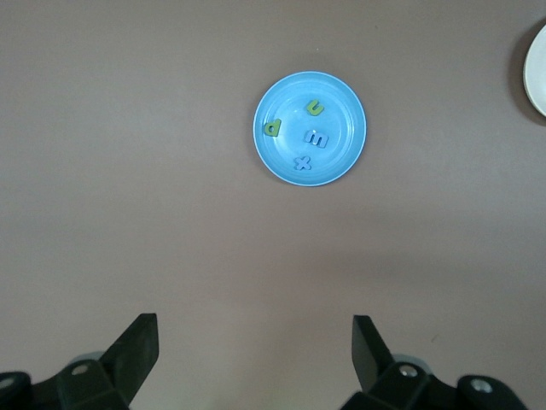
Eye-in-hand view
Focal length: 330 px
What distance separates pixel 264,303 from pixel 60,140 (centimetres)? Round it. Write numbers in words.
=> fifty centimetres
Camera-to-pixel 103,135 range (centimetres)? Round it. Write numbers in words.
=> sixty-two centimetres
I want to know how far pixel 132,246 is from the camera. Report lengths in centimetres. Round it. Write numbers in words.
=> sixty-five centimetres
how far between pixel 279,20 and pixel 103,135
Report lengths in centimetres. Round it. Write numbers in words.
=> thirty-nine centimetres
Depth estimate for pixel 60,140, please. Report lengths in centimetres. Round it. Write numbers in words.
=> sixty-two centimetres
